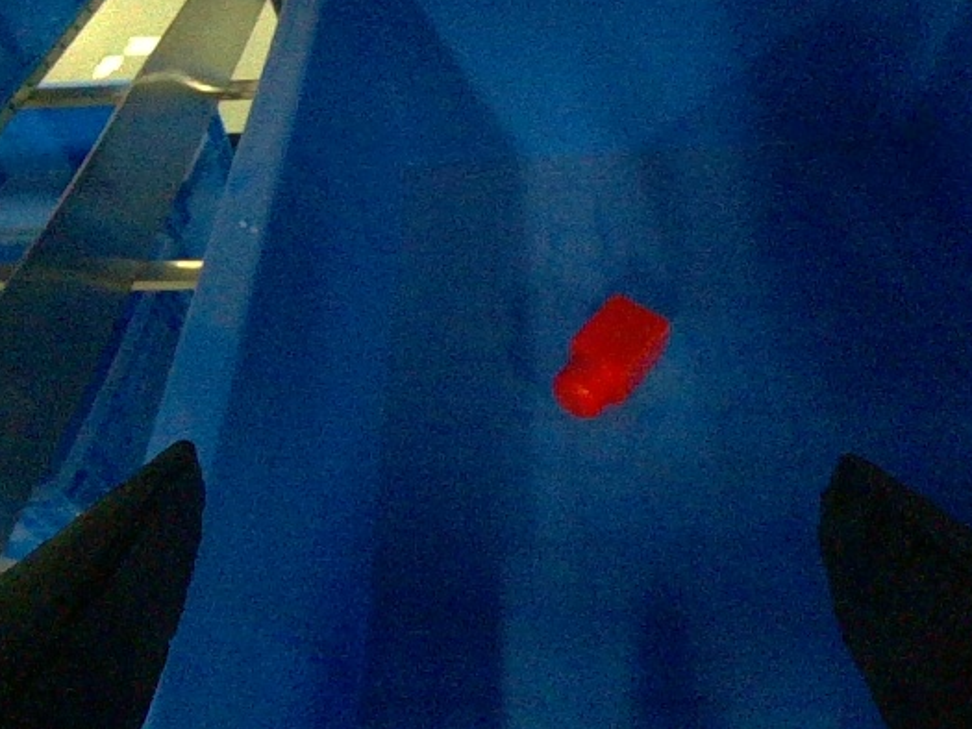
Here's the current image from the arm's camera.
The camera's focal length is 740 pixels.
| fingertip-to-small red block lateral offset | 2.7 in right |
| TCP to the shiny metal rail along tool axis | 12.4 in |
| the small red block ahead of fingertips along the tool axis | 8.3 in |
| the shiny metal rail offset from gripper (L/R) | 9.3 in left |
